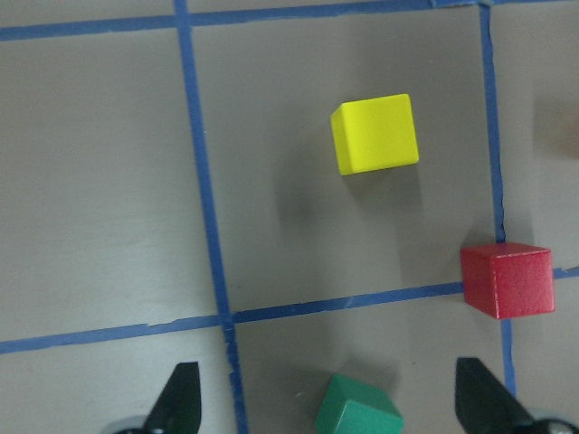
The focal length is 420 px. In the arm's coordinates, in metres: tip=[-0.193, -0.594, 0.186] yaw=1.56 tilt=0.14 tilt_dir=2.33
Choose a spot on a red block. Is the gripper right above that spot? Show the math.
Red block: pixel (507, 278)
Spot straight below the gripper: (286, 284)
Offset right in the picture ≈ 0.164 m
Offset up in the picture ≈ 0.007 m
Picture right, in the arm's axes = (cos(yaw), sin(yaw)) = (cos(1.56), sin(1.56)) = (0.011, 1.000)
Picture up, in the arm's axes = (-sin(yaw), cos(yaw)) = (-1.000, 0.011)
Move = offset right * picture right + offset up * picture up = 0.164 * (0.011, 1.000) + 0.007 * (-1.000, 0.011) = (-0.005, 0.164) m
Target = tip + move = (-0.193, -0.594) + (-0.005, 0.164) = (-0.198, -0.430) m
Distance to move = sqrt((-0.005)^2 + 0.164^2) = 0.164 m
Lined up (within 0.02 m)? 0.164 >= 0.02, so no
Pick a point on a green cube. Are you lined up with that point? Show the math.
Green cube: pixel (356, 407)
Spot straight below the gripper: (286, 284)
Offset right in the picture ≈ 0.047 m
Offset up in the picture ≈ -0.084 m
Picture right, in the arm's axes = (cos(yaw), sin(yaw)) = (cos(1.56), sin(1.56)) = (0.011, 1.000)
Picture up, in the arm's axes = (-sin(yaw), cos(yaw)) = (-1.000, 0.011)
Move = offset right * picture right + offset up * picture up = 0.047 * (0.011, 1.000) + (-0.084) * (-1.000, 0.011) = (0.085, 0.046) m
Target = tip + move = (-0.193, -0.594) + (0.085, 0.046) = (-0.108, -0.548) m
Distance to move = sqrt(0.085^2 + 0.046^2) = 0.097 m
Lined up (within 0.02 m)? 0.097 >= 0.02, so no
